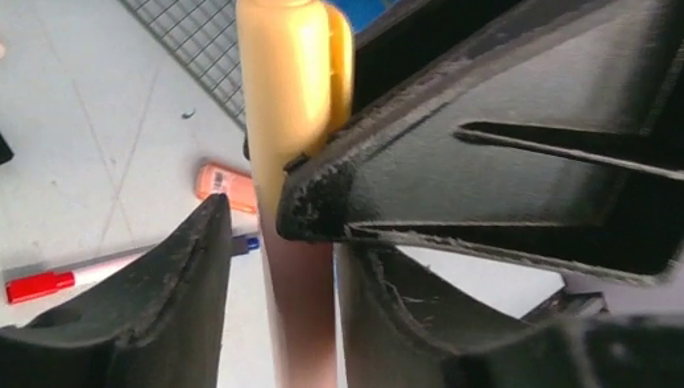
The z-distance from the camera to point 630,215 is 4.9 in.
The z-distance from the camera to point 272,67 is 3.7 in.
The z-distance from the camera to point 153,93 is 14.6 in.
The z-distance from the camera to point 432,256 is 20.0 in.
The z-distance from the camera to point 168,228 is 14.1 in.
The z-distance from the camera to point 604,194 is 4.9 in.
